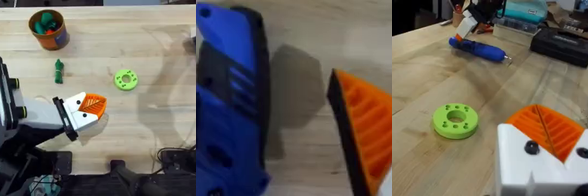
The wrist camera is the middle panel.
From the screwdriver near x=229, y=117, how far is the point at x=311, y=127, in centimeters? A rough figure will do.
8 cm.

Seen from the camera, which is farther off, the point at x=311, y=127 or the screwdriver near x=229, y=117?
The point at x=311, y=127.

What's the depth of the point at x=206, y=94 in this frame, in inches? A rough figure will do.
8 in.

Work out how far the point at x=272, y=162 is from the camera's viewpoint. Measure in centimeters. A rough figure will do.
26 cm.

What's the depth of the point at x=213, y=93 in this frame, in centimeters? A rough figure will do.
20 cm.

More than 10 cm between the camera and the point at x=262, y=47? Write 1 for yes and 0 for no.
1

